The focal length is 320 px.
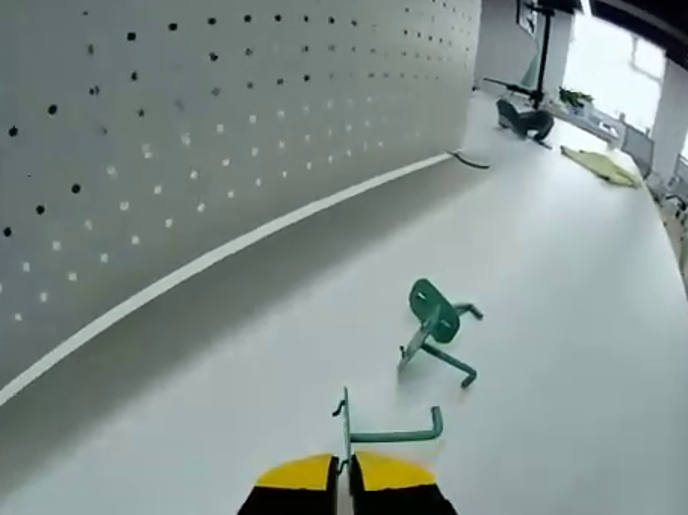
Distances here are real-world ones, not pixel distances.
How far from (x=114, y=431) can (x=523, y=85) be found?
2.238 meters

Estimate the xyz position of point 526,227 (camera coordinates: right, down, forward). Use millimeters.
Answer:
(199, -39, 310)

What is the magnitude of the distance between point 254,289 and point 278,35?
186 mm

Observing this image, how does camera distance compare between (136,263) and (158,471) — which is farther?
(136,263)

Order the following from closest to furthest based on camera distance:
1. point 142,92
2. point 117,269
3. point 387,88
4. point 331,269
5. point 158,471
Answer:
point 158,471, point 142,92, point 117,269, point 331,269, point 387,88

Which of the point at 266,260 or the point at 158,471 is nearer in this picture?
the point at 158,471

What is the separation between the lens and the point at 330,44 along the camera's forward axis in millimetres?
220

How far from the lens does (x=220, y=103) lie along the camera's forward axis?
0.184 m

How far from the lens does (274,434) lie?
0.135 meters

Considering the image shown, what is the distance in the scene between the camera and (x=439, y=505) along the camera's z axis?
0.058 meters

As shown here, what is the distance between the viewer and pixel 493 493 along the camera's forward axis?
0.109m

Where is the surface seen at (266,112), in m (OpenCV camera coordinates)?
(-0.055, -0.109, 0.215)

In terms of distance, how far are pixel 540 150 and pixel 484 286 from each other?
0.598m

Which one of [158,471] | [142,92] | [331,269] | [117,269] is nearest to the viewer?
[158,471]

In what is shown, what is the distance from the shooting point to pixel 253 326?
0.189 metres

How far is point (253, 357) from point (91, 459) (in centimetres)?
11.9

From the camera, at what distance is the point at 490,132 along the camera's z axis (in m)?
0.666

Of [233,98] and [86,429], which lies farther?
[233,98]

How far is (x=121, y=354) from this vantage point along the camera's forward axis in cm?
16.4

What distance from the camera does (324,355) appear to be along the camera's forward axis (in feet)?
0.573

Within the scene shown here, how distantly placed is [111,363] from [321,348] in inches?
5.52

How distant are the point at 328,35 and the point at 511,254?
0.805ft

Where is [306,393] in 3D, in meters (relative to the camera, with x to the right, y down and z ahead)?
(-0.020, 0.070, 0.155)
